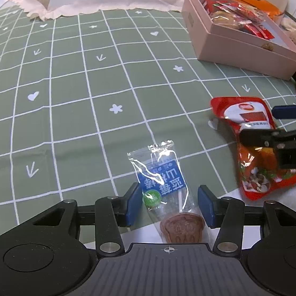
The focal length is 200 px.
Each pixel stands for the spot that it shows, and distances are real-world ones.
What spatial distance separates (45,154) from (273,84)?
351mm

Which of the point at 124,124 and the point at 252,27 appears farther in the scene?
the point at 252,27

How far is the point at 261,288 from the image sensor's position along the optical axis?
38 millimetres

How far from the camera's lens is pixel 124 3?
345mm

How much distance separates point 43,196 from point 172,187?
0.371 feet

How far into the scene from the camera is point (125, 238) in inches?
5.81

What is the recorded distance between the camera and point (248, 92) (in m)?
0.258

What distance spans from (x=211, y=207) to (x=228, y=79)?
0.750ft

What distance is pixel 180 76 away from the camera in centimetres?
25.1

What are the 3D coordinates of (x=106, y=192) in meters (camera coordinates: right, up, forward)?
(-0.036, -0.038, 0.165)

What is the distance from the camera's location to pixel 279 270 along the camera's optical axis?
4.1cm

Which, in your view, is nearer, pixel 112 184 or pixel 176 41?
pixel 112 184

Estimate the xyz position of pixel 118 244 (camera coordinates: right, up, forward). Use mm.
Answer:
(-11, -34, 65)

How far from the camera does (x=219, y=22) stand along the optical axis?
273 millimetres

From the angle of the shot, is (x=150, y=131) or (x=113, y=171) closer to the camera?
(x=113, y=171)

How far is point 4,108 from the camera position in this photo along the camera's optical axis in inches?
7.58

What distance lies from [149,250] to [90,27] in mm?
353
